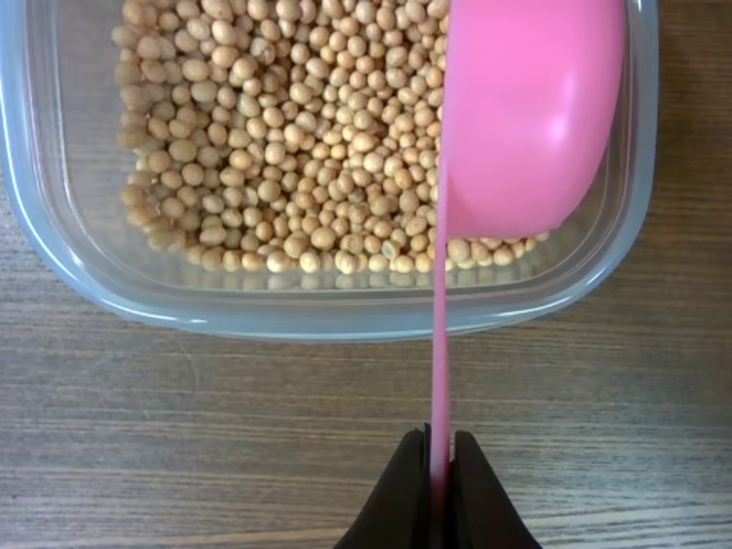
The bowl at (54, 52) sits 13.0 cm from the gripper's fingertips.
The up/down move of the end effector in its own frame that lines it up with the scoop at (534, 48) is 7.1 cm up.
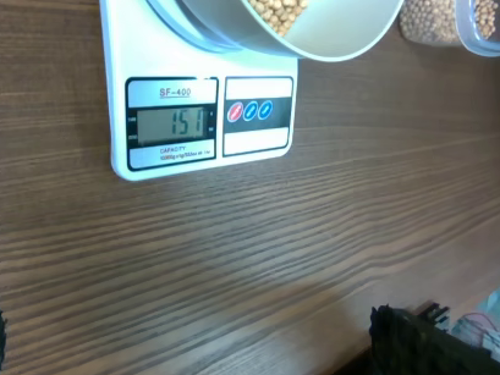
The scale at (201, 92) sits 18.4 cm from the gripper's fingertips.
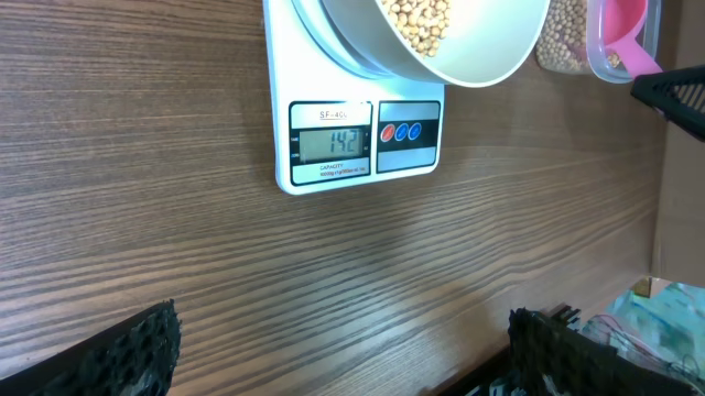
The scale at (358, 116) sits 18.5 cm from the gripper's fingertips.
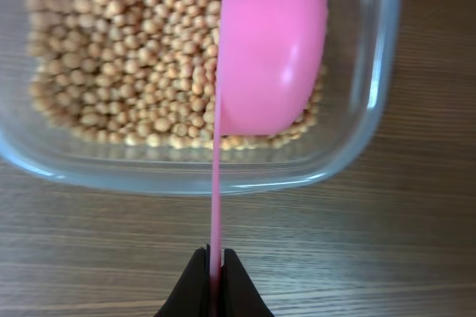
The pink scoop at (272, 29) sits 7.6 cm from the gripper's fingertips.
